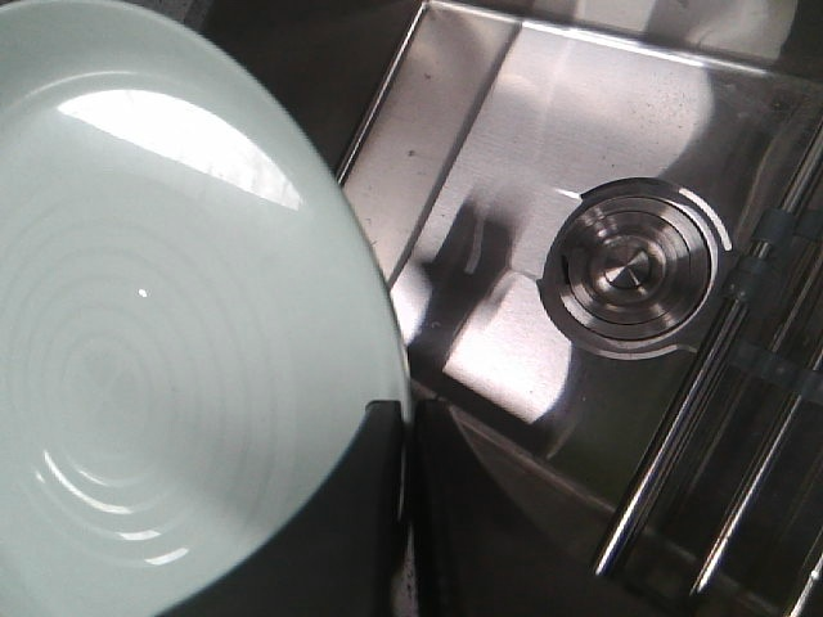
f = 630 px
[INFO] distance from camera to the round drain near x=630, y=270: 45.9 centimeters
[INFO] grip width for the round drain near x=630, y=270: 11.2 centimeters
